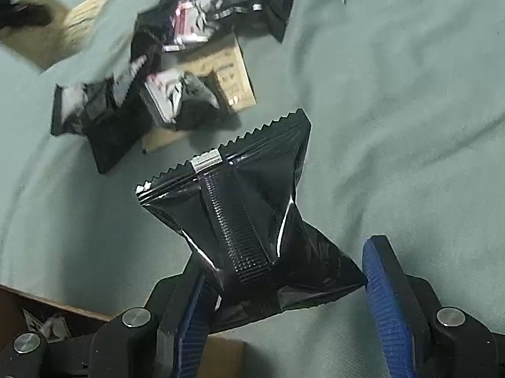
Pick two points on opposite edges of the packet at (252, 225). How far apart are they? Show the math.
Physical span ≈ 5.2 cm
Opposite edges: (217, 147), (290, 308)
Span in the image = √((290 − 217)² + (308 − 147)²) = 177 px
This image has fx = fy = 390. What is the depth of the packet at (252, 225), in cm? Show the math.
Distance from the camera = focal length × physical span ÷ span in the image = 390 × 5.2 ÷ 177 = 11.5 cm
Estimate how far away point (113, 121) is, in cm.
27.1
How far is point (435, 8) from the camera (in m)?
0.256
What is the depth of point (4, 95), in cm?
40.9
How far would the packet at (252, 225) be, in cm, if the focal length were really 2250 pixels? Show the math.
Distance from the camera = focal length × physical span ÷ span in the image = 2250 × 5.2 ÷ 177 = 66.1 cm
